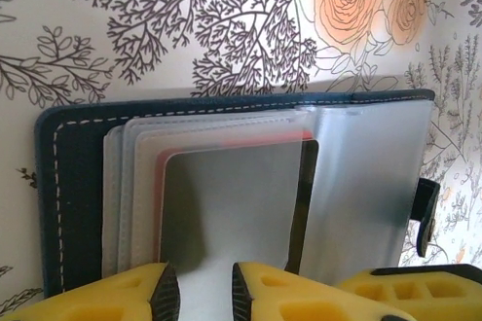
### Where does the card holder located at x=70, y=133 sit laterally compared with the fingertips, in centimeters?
Left by 2.7 cm

